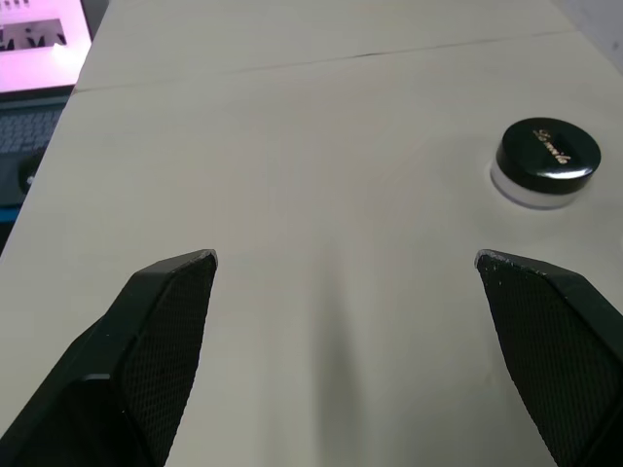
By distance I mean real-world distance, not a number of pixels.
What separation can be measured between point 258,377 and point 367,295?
0.069 meters

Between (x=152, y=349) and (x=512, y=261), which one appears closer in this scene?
(x=152, y=349)

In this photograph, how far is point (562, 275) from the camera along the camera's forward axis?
2.86 inches

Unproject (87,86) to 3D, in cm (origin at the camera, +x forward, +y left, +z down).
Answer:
(36.9, 21.9, -14.0)

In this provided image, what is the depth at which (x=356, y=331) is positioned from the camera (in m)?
0.189

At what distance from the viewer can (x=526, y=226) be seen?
0.217 meters

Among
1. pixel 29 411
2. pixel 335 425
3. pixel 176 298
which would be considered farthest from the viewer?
pixel 335 425

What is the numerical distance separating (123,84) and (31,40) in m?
0.563

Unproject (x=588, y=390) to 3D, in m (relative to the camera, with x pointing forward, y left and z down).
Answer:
(0.061, -0.045, 0.027)

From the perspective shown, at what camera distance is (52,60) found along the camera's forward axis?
0.755 m

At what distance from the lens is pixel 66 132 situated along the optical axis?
326mm

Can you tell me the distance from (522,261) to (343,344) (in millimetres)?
117

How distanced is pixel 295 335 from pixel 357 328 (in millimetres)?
31

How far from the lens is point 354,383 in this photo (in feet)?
0.572

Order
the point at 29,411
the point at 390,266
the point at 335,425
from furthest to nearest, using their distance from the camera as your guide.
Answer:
the point at 390,266
the point at 335,425
the point at 29,411

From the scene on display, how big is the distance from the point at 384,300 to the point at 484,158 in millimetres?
126

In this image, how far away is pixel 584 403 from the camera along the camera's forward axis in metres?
0.062

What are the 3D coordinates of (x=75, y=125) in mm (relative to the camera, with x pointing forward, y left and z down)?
(330, 206, -90)

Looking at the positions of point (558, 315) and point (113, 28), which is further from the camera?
point (113, 28)

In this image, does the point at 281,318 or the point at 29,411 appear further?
the point at 281,318

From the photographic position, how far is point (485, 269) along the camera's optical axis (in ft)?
0.317

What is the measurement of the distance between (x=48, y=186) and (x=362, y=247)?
0.798 ft

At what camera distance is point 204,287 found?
0.091 m
